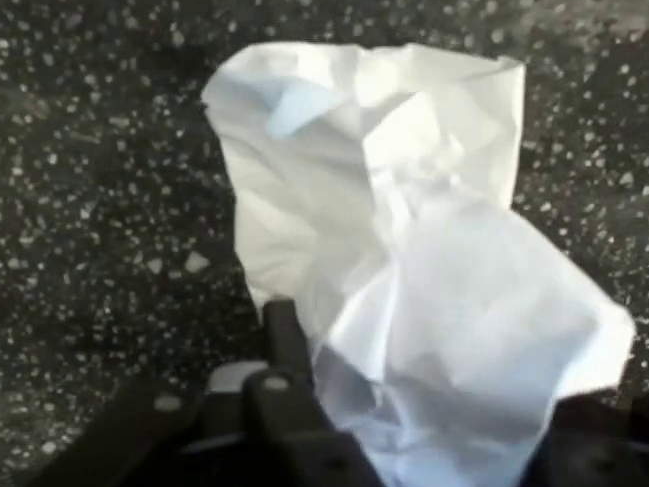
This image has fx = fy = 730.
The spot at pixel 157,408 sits 114 millimeters from the camera.
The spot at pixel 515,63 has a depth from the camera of 151 millimeters.
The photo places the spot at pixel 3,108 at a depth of 146 millimeters.
